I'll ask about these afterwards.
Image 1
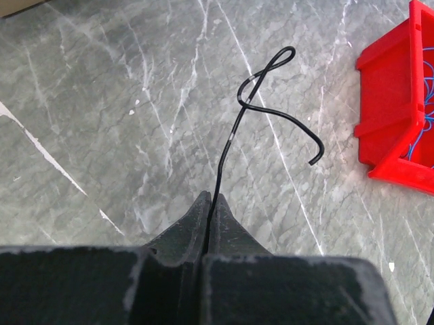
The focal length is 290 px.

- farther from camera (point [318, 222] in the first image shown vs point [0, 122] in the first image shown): point [318, 222] in the first image shown
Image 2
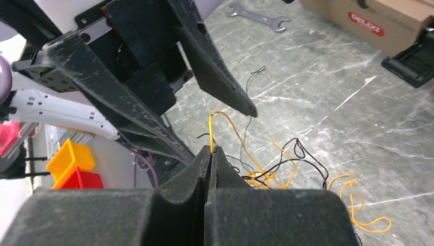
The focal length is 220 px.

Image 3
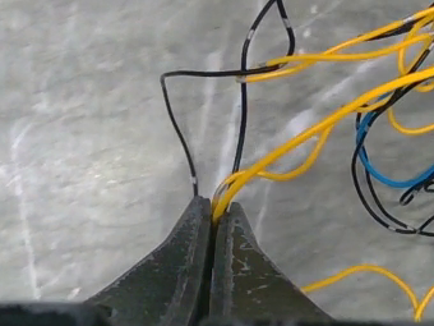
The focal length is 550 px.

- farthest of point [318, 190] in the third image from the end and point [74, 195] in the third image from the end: point [318, 190] in the third image from the end
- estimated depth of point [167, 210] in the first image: 9.3 in
